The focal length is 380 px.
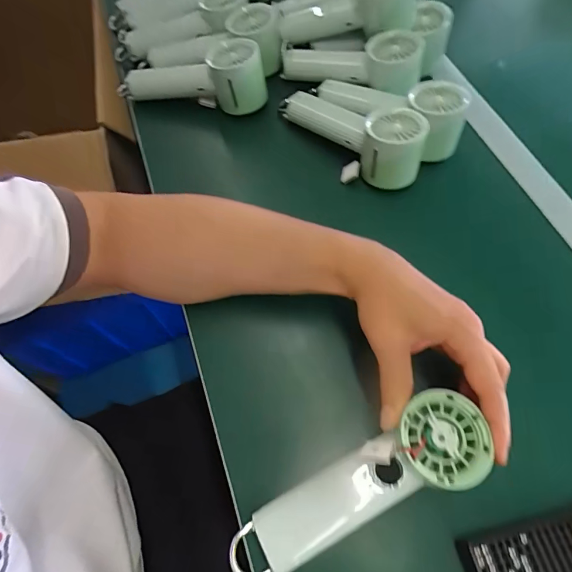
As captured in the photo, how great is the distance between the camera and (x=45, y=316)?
1.657 ft

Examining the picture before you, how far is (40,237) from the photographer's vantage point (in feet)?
0.939

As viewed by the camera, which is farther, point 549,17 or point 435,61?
point 549,17

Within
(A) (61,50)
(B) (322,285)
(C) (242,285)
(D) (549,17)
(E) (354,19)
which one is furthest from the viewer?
(D) (549,17)

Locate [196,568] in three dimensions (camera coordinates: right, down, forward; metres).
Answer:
(-0.112, 0.354, 0.480)

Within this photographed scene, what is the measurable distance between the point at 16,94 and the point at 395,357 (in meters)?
0.891

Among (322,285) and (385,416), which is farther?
(322,285)

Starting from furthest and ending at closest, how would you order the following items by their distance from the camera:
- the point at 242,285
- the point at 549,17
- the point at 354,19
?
the point at 549,17, the point at 354,19, the point at 242,285

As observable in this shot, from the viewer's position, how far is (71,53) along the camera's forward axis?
659 millimetres

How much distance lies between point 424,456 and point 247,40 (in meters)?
0.476

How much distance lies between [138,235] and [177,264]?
43mm

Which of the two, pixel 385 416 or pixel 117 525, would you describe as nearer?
pixel 385 416

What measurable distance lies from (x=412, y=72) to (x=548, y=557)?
0.464 meters

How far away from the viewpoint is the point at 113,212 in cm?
33.9

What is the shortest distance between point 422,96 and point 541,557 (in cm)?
42.9

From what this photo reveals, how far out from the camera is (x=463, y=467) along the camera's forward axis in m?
0.267

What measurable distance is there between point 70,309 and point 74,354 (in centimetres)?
6.3

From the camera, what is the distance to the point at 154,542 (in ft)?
1.604

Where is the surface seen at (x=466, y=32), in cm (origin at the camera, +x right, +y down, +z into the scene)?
(40.7, -57.1, 86.0)

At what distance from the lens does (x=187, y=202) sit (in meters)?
0.347

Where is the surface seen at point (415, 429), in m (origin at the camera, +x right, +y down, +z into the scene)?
(0.094, 0.105, 0.278)

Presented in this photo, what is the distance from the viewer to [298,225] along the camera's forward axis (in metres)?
0.333

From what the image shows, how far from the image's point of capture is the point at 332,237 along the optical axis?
1.037ft
